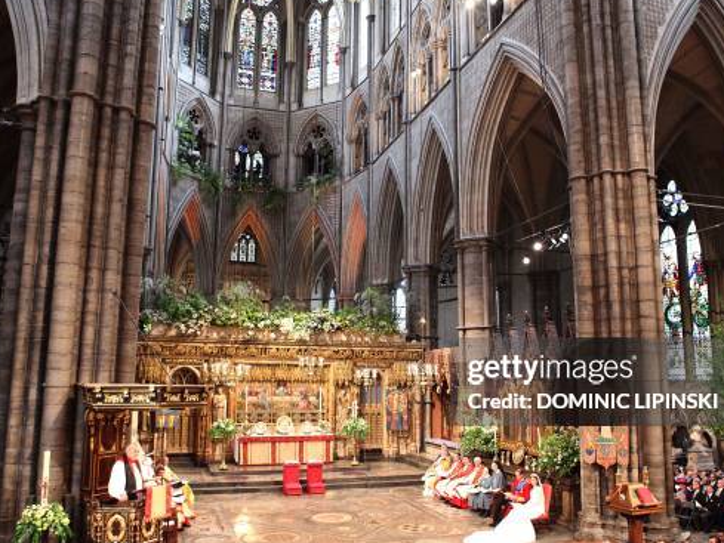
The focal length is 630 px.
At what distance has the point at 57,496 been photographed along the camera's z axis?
8.61 metres

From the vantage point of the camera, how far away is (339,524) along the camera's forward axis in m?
10.7

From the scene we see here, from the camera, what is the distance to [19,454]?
8.65 m

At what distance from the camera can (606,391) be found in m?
8.19

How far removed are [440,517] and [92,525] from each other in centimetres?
602

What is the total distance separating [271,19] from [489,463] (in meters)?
27.3

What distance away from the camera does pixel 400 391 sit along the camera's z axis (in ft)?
58.5

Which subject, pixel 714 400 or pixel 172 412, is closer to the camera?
pixel 714 400

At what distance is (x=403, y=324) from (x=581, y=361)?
17721mm

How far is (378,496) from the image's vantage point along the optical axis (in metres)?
13.3

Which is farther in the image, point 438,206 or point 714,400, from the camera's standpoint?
point 438,206

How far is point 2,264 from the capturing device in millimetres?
19609

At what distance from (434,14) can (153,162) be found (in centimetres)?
1049

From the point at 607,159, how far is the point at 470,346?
6.94 meters

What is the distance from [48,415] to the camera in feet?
28.4

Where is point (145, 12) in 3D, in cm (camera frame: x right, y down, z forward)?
(-368, -441, 1090)

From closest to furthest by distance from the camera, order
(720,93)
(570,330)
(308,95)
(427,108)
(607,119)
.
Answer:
(607,119) → (570,330) → (720,93) → (427,108) → (308,95)

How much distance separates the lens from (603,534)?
395 inches

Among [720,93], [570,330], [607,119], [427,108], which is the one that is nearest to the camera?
[607,119]

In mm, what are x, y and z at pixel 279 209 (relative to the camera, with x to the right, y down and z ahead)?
(-4022, -3015, 30829)

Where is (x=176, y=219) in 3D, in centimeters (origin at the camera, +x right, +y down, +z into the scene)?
(-784, -219, 2693)

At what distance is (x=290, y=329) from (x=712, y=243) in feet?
46.7

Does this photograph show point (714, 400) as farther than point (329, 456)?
No
